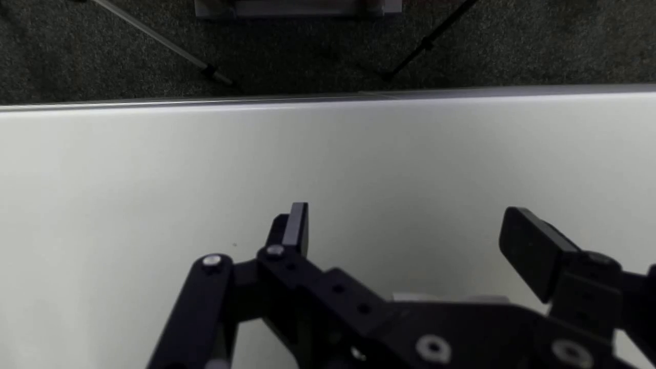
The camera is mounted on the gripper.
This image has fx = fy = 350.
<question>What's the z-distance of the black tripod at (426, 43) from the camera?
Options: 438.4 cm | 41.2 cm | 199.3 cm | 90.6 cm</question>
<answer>90.6 cm</answer>
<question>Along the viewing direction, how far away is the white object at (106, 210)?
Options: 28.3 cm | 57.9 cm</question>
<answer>28.3 cm</answer>
